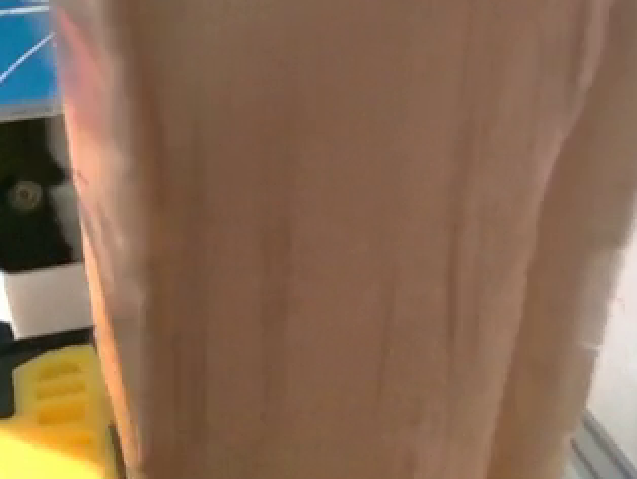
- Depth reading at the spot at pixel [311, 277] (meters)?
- 0.061 metres, roughly.
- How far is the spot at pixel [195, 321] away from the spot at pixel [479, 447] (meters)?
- About 0.027 metres, straight-line.
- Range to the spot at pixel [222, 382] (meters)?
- Its depth is about 0.061 metres.
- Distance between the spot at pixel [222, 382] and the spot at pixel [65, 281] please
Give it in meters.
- approx 0.166 metres
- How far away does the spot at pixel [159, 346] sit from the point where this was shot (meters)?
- Roughly 0.061 metres.
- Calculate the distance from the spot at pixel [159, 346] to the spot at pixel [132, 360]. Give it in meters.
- About 0.003 metres, straight-line.
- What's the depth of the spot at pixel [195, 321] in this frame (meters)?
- It's roughly 0.060 metres from the lens.
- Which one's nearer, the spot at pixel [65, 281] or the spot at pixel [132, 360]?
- The spot at pixel [132, 360], I think.
